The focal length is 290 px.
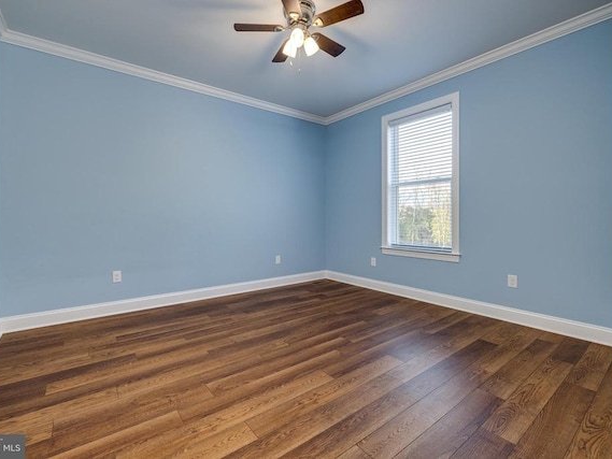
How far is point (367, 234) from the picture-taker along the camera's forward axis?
4.11 meters

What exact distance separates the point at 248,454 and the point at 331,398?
0.54m

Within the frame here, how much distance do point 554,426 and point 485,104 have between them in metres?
2.71

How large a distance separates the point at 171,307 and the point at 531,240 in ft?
11.8

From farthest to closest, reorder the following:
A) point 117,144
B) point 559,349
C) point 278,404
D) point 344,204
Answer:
1. point 344,204
2. point 117,144
3. point 559,349
4. point 278,404

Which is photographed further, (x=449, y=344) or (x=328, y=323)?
(x=328, y=323)

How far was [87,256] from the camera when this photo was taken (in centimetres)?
272

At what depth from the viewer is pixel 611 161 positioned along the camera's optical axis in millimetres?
2281

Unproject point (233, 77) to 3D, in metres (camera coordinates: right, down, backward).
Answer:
(-0.82, -1.71, -3.23)

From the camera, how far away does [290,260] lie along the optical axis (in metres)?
4.31

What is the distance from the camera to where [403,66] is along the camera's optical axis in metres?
3.06

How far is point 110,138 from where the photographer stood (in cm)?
284

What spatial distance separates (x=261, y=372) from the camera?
1.83 m

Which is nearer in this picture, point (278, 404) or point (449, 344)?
point (278, 404)

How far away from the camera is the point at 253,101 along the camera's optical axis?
381cm

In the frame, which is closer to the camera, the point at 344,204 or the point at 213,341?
the point at 213,341

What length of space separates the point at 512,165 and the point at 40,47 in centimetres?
442

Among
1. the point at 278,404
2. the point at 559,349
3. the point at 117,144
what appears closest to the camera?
the point at 278,404

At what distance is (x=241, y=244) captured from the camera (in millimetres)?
3776

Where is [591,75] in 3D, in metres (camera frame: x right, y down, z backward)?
(2.23, -1.21, -2.37)

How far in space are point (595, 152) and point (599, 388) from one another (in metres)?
1.74

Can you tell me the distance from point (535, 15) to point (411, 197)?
1883mm

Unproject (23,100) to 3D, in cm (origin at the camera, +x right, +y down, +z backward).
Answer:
(-248, -113, -243)
